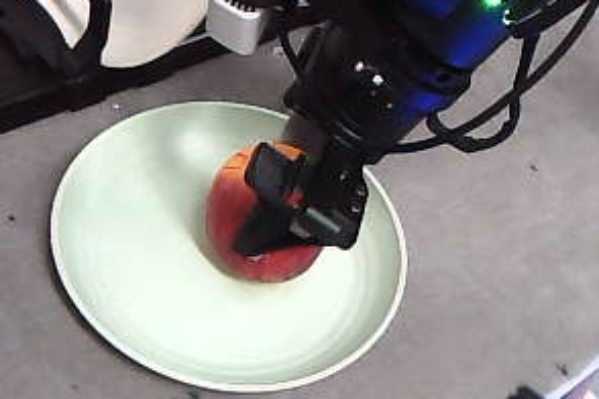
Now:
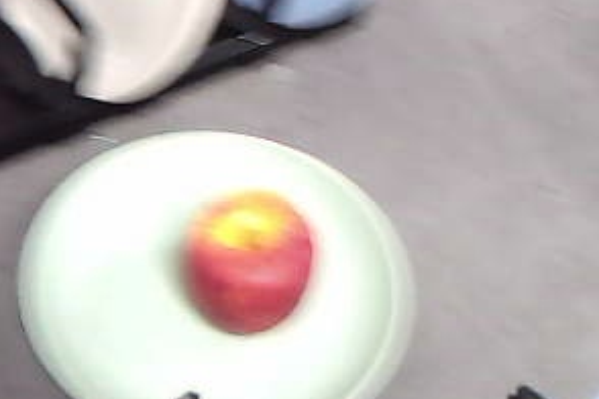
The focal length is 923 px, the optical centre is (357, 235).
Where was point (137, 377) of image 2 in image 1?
[159, 323]
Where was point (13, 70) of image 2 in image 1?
[30, 38]
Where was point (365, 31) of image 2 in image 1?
hidden
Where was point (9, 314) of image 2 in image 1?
[34, 264]
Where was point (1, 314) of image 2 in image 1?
[26, 264]
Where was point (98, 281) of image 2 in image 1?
[119, 237]
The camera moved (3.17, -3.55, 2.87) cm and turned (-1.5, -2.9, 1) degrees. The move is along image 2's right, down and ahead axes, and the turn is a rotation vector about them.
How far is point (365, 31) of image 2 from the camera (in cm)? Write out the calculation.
In image 1: hidden, so can't triangulate
Estimated depth ≈ 66.0 cm
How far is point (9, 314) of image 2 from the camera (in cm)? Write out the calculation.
In image 1: (34, 264)
Lens distortion: small
Corrected for the turn = (34, 264) rotated by (1.5, 2.9, -1) degrees = (86, 245)
Disparity in x = 86 - 9 = 77 px
Pixels from centre = 86 - 357 = -271 px
Depth = (focal length × move right - pixels from centre × move ahead) / disparity = (923 × 3.17 - (-271) × 2.87) / 77 = (2925.91 - (-777.77)) / 77 = 3703.68 / 77 = 48.1 cm
